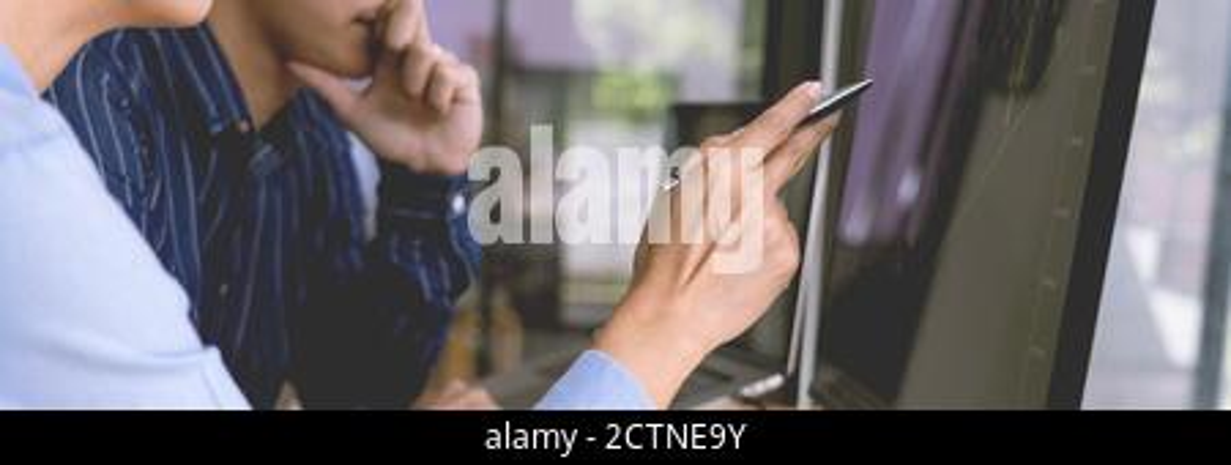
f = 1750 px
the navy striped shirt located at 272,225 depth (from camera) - 123 cm
